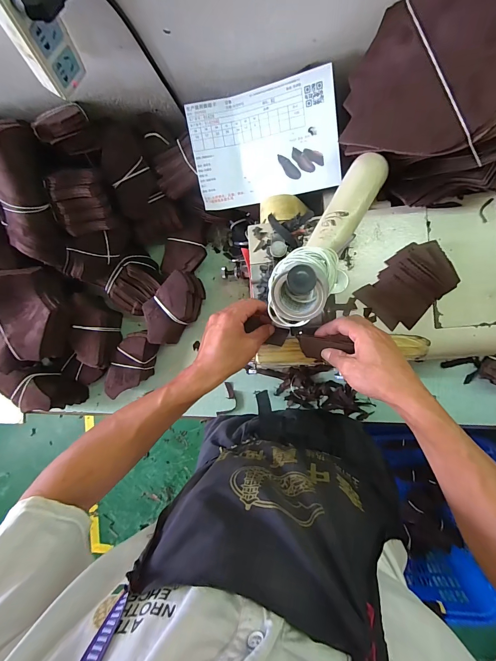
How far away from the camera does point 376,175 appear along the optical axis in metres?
0.334

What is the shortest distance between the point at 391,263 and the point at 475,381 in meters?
0.303

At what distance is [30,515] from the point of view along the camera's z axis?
280mm

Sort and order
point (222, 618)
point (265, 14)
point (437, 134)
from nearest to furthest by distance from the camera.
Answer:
1. point (222, 618)
2. point (437, 134)
3. point (265, 14)

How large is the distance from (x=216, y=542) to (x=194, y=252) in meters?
0.461

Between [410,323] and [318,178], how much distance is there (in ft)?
0.811

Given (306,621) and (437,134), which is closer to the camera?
(306,621)

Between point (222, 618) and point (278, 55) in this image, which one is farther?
point (278, 55)

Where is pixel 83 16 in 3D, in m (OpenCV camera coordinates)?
(-0.186, -0.355, 0.346)

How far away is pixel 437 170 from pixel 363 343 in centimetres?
22.1

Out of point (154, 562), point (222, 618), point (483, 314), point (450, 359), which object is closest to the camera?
point (222, 618)

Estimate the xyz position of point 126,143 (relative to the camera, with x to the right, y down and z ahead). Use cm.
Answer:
(-19.2, -29.4, 48.0)

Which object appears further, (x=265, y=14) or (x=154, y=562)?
(x=265, y=14)

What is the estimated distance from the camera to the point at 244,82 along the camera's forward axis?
1.501ft

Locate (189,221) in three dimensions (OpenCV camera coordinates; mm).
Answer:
(-105, -196, 549)

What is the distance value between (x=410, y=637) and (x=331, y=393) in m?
0.387

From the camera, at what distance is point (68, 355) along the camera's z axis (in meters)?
0.607

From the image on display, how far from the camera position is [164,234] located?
567 millimetres

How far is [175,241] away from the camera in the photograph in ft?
1.895

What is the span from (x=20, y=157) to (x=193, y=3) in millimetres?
316

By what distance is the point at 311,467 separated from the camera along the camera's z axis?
0.363 metres

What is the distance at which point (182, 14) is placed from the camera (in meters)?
0.356

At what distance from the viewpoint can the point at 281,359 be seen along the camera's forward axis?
47.4cm
